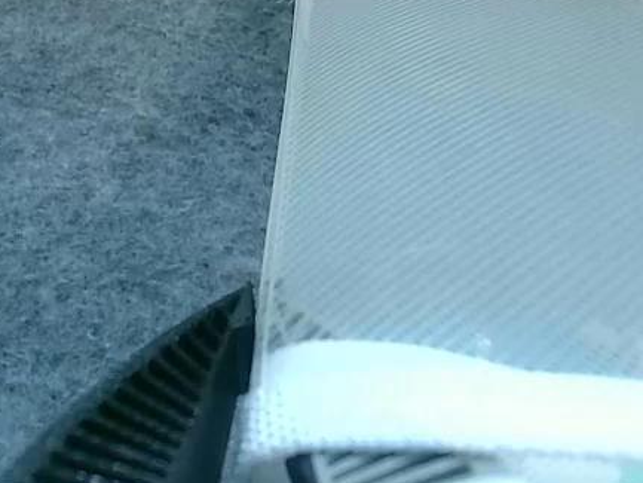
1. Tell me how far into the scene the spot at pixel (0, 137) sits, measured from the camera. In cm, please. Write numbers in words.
Twenty-three centimetres.
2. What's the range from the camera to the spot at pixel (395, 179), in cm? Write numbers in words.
Twenty-one centimetres.
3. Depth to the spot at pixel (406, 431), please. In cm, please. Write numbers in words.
Ten centimetres.
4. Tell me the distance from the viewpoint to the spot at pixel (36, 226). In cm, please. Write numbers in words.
Twenty-two centimetres.
